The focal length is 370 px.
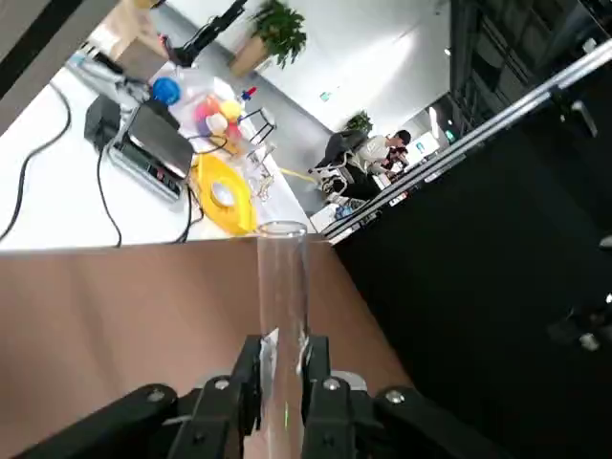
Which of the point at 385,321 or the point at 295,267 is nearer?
the point at 295,267

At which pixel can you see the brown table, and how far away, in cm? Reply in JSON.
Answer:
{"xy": [105, 306], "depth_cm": 46.4}

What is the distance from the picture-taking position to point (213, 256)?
722mm

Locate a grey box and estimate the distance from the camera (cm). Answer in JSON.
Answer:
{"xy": [153, 153], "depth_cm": 68.6}

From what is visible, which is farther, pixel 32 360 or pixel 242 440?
pixel 32 360

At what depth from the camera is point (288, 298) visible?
0.133m

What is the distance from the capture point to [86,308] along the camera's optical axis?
44.0 cm

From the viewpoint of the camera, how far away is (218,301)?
0.656 metres

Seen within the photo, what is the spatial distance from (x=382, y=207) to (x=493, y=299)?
1.549 ft

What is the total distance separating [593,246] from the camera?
1106 mm

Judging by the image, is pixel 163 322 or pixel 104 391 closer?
pixel 104 391

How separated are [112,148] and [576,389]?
1395 mm

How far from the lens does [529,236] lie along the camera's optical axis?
3.818 ft

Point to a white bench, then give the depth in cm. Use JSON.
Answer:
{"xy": [57, 206], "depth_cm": 49.1}

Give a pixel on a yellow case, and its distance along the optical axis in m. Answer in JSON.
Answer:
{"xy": [225, 196], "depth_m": 0.836}

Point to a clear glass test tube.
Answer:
(283, 287)

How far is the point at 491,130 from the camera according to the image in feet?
3.837

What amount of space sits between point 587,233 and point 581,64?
495 mm

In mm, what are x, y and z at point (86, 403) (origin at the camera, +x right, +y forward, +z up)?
(-230, 383, -176)

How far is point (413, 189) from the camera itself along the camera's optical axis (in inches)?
50.74

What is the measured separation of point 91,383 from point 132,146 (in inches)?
16.66

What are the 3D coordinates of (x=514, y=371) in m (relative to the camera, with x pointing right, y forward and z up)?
(0.664, 1.178, -0.438)
